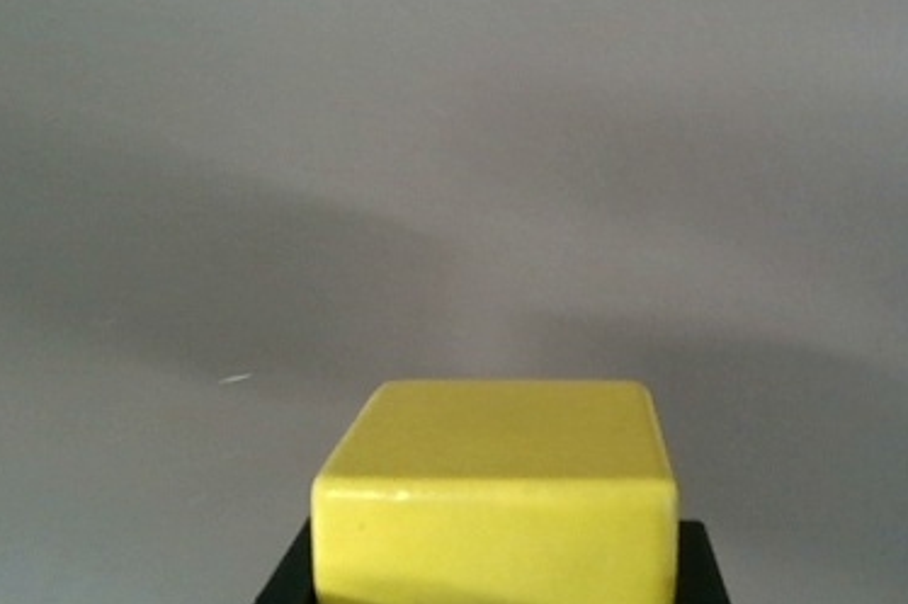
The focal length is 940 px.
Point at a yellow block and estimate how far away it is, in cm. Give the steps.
Position in the image: (489, 515)
Edges: (319, 594), (673, 594)
Size in pixels = 673 - 319 = 354 px
Actual size ≈ 4.8 cm
Depth = focal length · actual size / size in pixels = 940 · 4.8 / 354 = 12.7 cm
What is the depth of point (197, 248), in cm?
26.1
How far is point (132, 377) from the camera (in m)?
0.274
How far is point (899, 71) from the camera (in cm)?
24.3
